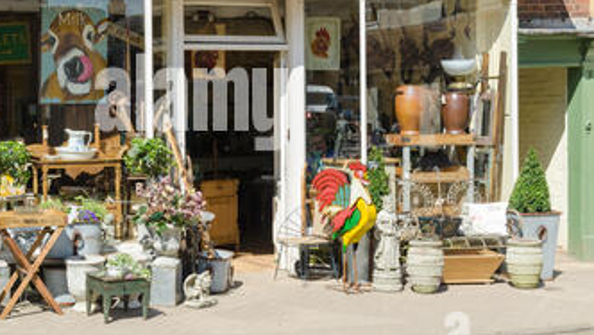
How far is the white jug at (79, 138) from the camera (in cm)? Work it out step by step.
Edge pixels: (66, 139), (90, 139)
Real size: about 25.4 cm
Size in pixels = 90 - 66 = 24 px
Focal length: about 1020 px
Distance = focal length * real size / size in pixels = 1020 * 25.4 / 24 = 1079.5 cm
